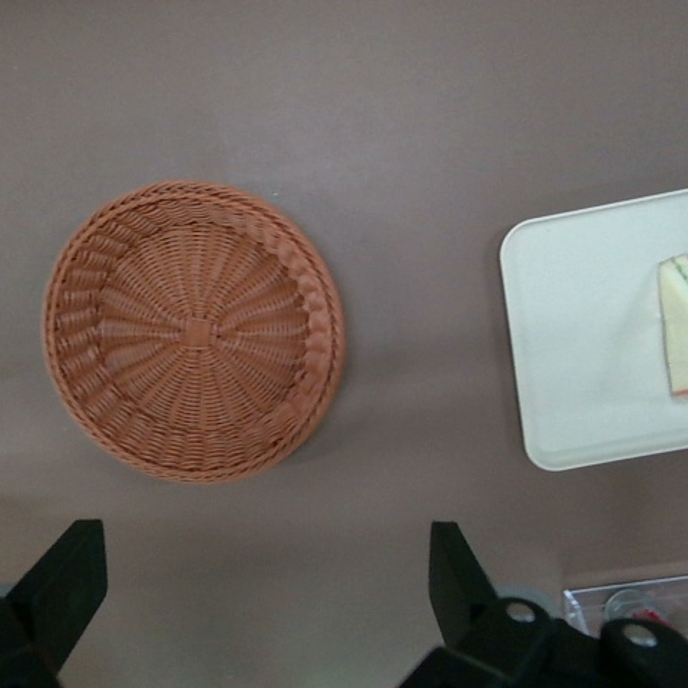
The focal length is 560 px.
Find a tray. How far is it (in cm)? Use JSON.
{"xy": [582, 359], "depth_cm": 57.3}
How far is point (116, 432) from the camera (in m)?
0.566
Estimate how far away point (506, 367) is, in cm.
57.9
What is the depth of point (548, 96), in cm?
53.0
